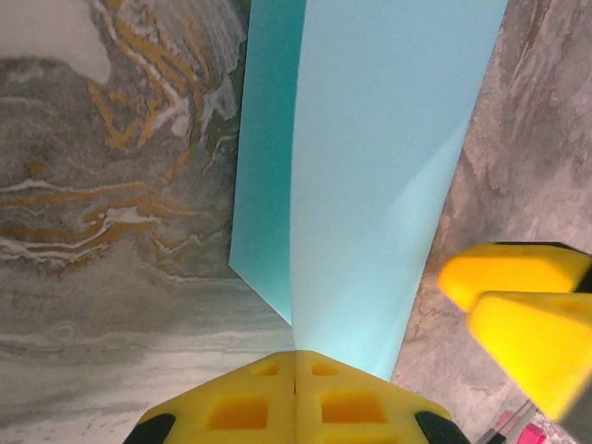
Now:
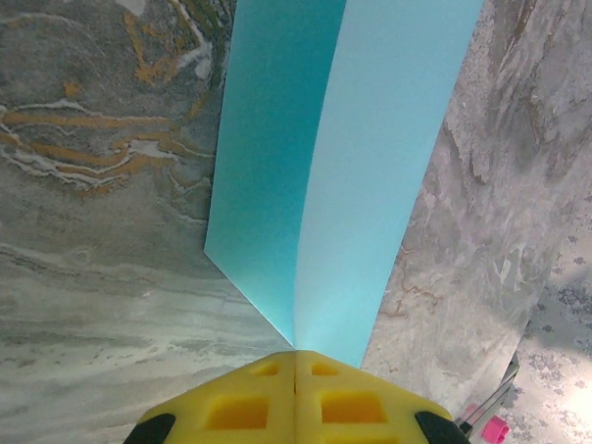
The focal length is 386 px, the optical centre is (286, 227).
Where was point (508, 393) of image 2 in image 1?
hidden
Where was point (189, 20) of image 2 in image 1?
[161, 79]
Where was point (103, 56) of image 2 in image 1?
[68, 130]
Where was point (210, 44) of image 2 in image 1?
[186, 100]
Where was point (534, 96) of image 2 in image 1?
[554, 99]
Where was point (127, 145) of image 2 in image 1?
[104, 215]
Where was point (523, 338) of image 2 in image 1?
hidden
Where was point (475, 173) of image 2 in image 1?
[493, 187]
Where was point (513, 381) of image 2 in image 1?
hidden
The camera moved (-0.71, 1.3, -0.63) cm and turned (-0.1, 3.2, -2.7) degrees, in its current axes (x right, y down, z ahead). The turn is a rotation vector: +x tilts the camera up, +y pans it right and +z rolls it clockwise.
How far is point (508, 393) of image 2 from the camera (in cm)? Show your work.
Same point in image 1: hidden, so can't triangulate
Depth by eye ≈ 61.4 cm
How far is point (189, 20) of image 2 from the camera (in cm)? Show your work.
Same point in image 1: (161, 79)
Lens distortion: small
Without the rotation = (161, 79) rotated by (0.1, -3.2, 2.7) degrees = (144, 69)
Shift in y = 69 - 20 = 49 px
Pixels from centre = 69 - 227 = -158 px
Depth = (focal length · move down - pixels from centre · move ahead) / shift = (386 · 1.3 - (-158) · (-0.63)) / 49 = (501.8 - 99.54) / 49 = 402.26 / 49 = 8.2 cm
